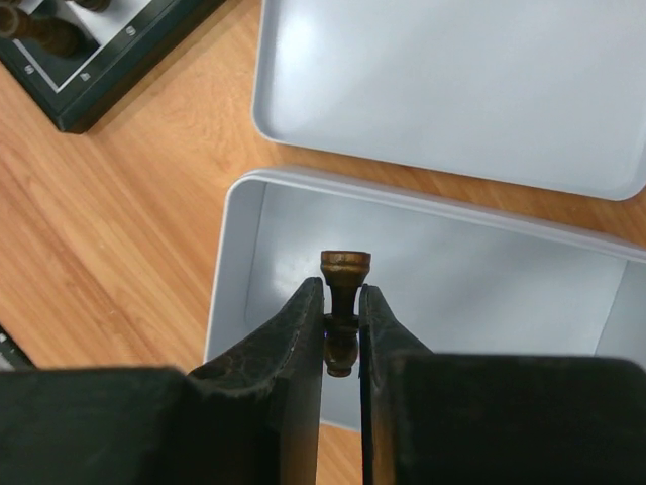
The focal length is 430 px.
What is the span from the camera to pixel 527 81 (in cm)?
19.5

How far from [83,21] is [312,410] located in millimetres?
208

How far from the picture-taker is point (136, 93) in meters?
0.230

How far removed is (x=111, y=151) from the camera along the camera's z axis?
0.784ft

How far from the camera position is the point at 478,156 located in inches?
8.11

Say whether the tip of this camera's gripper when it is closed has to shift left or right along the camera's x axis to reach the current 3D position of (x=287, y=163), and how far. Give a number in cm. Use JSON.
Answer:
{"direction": "left", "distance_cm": 2.5}

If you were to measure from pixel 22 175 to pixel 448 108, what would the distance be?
231 millimetres

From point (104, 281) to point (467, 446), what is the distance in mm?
264

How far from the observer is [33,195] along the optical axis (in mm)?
252

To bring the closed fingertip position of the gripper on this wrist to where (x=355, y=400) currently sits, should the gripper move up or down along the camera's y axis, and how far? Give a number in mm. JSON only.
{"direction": "down", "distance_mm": 72}

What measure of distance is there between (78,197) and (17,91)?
0.202ft

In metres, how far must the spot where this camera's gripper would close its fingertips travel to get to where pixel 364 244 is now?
0.080

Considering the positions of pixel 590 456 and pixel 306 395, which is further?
pixel 306 395

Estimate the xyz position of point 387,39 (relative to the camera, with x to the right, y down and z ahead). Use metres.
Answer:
(0.030, -0.095, 0.201)

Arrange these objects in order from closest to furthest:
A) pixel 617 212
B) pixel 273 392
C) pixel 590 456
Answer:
pixel 590 456, pixel 273 392, pixel 617 212

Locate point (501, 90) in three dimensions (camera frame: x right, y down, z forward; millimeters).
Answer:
(85, -72, 198)

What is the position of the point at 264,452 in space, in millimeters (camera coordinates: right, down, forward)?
(-8, 28, 59)

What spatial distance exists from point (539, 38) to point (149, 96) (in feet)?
0.634

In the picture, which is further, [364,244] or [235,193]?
[364,244]

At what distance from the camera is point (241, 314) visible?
0.773 feet

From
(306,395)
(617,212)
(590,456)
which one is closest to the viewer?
(590,456)

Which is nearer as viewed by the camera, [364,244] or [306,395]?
[306,395]

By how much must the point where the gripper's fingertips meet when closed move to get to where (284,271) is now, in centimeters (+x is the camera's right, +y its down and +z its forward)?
(-2.8, -0.2, 8.8)

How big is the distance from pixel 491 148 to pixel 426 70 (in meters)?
0.049

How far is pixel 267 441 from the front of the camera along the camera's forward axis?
0.188 ft

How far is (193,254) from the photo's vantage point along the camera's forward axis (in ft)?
0.802

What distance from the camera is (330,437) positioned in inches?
10.08
